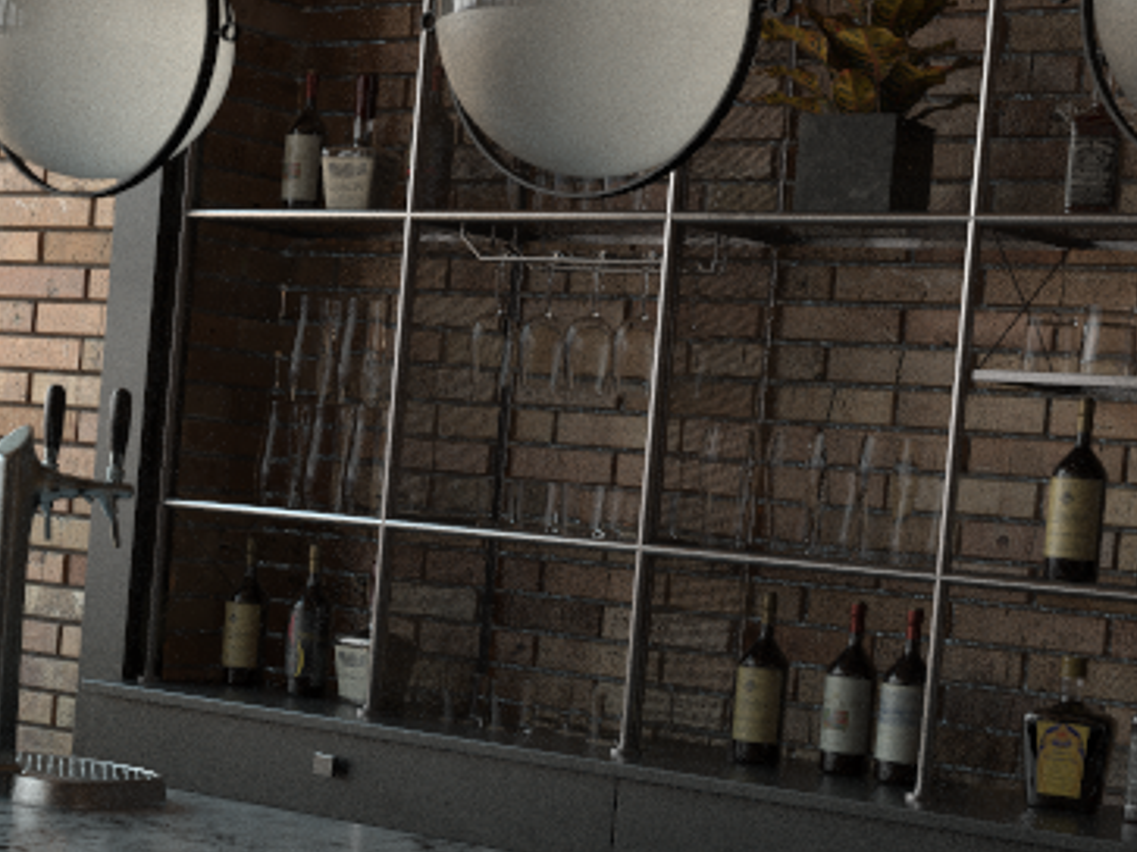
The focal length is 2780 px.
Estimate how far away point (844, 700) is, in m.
4.696
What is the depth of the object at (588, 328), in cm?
494.8
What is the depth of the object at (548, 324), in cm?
501.1
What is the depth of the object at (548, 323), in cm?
520.8
